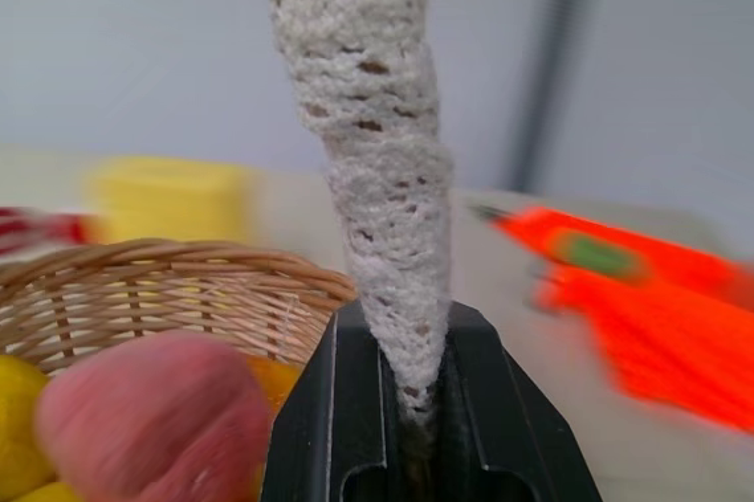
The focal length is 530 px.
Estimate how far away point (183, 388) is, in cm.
15.8
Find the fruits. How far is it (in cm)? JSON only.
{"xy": [139, 439], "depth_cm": 14.7}
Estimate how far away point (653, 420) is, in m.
0.311
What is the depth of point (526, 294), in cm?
43.0
